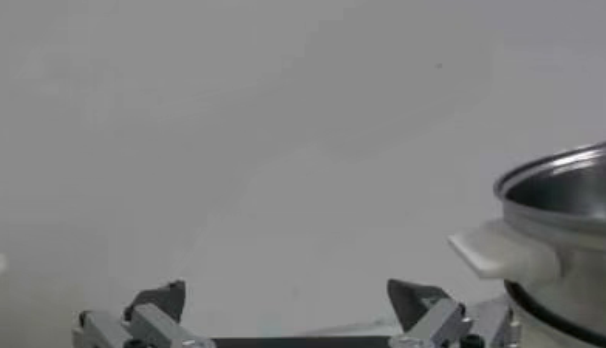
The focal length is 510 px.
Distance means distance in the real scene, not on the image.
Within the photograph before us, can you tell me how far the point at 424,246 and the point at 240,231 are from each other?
0.24m

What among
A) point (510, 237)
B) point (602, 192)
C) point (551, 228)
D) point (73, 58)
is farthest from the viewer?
point (73, 58)

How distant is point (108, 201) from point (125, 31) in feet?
0.73

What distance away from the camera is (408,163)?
670 millimetres

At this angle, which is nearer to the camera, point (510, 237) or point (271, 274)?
point (510, 237)

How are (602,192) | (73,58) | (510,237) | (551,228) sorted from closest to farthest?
(551,228) → (510,237) → (602,192) → (73,58)

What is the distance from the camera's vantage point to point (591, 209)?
440 mm

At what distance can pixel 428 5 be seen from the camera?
64.7cm

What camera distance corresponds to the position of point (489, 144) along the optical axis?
67.0cm

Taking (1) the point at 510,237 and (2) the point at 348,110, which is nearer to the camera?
(1) the point at 510,237

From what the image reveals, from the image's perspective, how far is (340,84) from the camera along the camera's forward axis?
25.76 inches

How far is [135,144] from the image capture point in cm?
65.5

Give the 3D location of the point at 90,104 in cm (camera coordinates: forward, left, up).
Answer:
(64.6, 27.9, 9.1)

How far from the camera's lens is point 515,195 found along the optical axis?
40.2 centimetres

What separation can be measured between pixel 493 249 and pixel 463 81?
381 mm

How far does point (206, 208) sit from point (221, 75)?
17.4 cm

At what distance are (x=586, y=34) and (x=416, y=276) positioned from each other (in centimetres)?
36.6

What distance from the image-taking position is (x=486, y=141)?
669 mm

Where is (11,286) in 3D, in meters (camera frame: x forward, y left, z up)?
(0.672, 0.405, -0.157)

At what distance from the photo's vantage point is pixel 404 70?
0.66 m

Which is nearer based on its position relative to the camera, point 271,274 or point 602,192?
point 602,192

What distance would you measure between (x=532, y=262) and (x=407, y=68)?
0.40 metres

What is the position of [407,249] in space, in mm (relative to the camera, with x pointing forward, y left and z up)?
(686, -135, -99)
